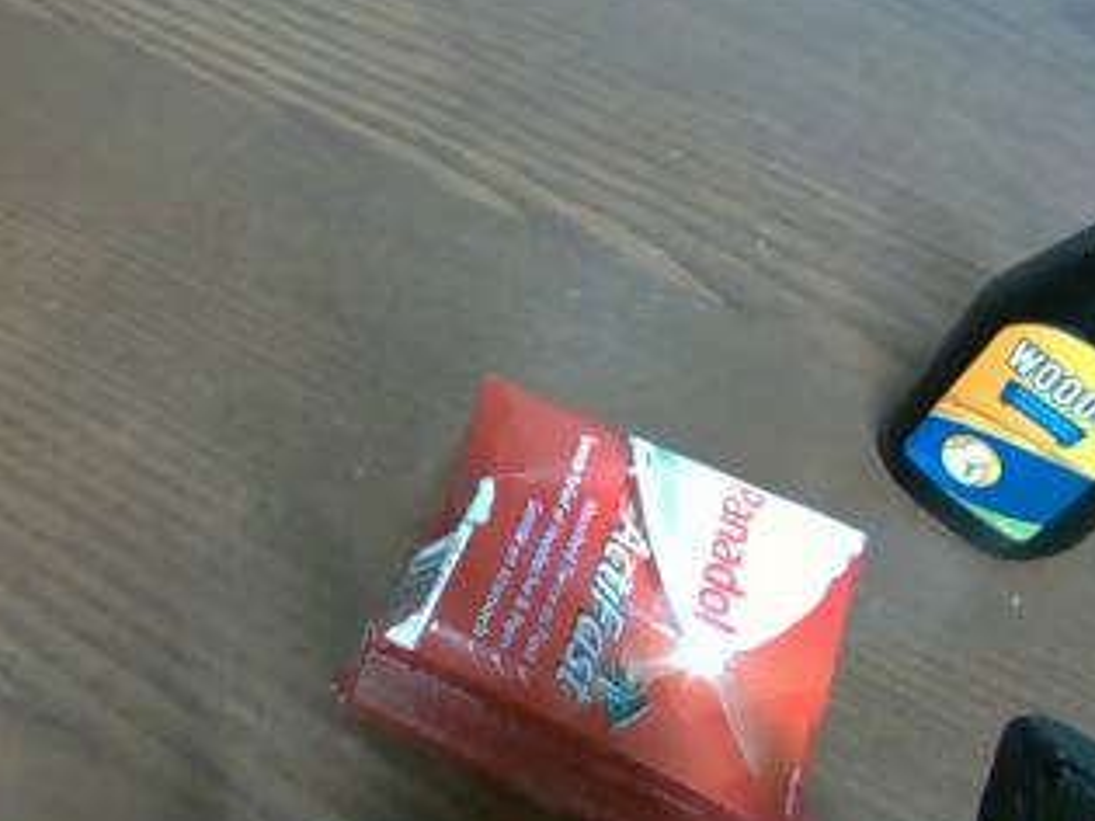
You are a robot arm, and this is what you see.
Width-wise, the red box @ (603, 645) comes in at 8 centimetres.
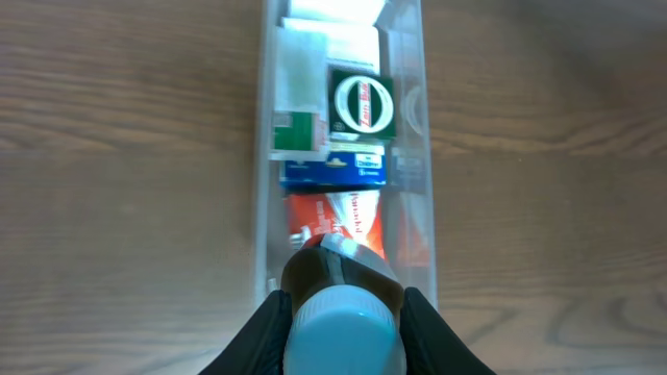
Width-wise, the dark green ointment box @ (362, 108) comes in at 6 centimetres.
